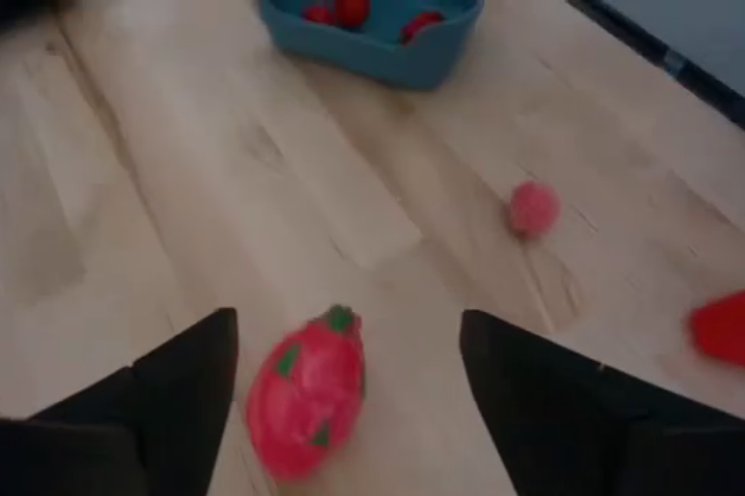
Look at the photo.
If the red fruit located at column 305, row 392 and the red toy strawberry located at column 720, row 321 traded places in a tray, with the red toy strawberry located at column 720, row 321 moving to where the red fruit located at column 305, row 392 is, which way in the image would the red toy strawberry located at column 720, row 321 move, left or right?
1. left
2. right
1
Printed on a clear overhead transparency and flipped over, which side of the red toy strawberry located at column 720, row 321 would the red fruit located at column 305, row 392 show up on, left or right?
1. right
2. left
1
